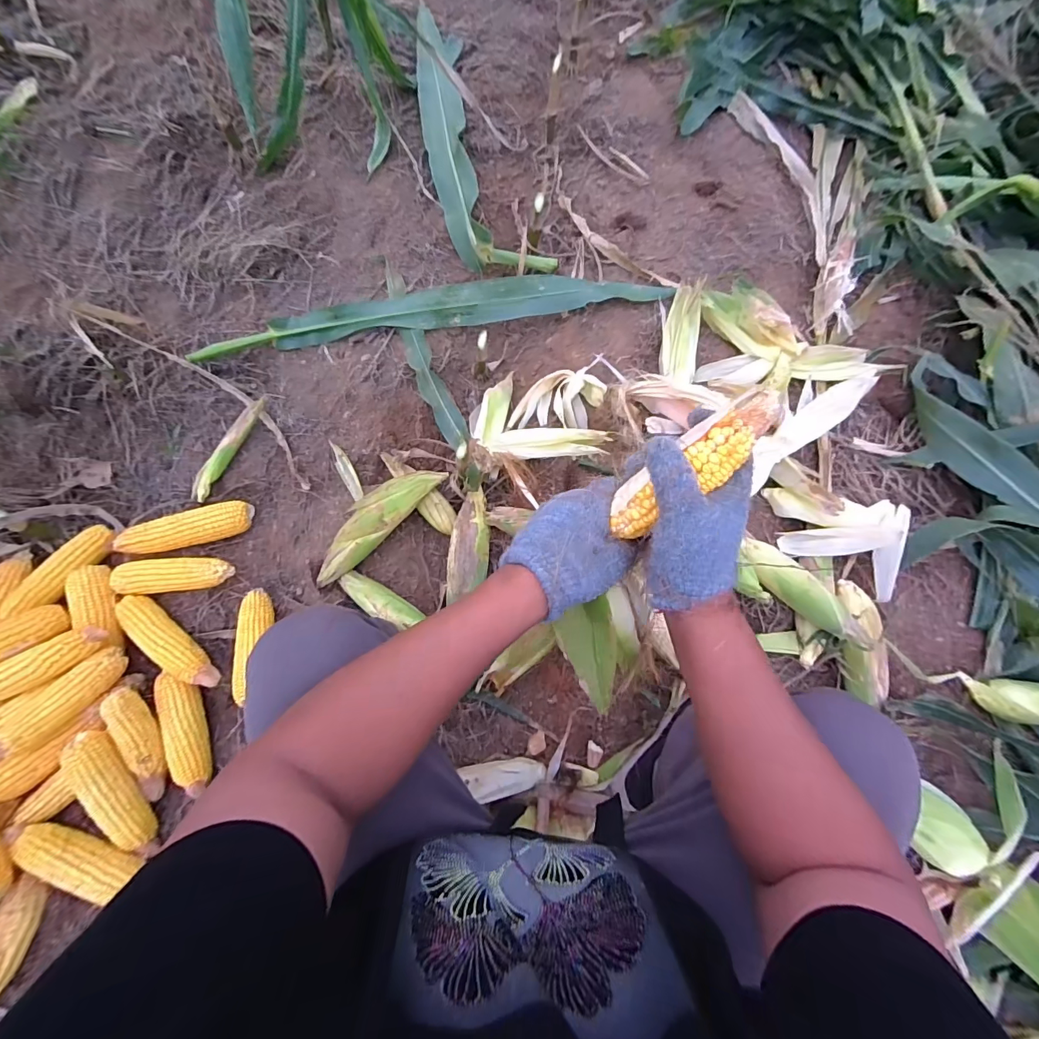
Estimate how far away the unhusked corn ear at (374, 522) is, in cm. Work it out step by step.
Opposite edges: (318, 586), (436, 472)
Actual span ≈ 29.6 cm
Apparent span = √((436 - 318)² + (586 - 472)²) = 164 px
Focal length ≈ 440 px
Depth = focal length · actual span / apparent span = 440 · 29.6 / 164 = 79.4 cm
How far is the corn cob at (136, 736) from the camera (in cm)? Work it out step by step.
Opposite edges: (110, 691), (164, 791)
Actual span ≈ 17.5 cm
Apparent span = √((164 - 110)² + (791 - 691)²) = 114 px
Depth = focal length · actual span / apparent span = 440 · 17.5 / 114 = 67.5 cm
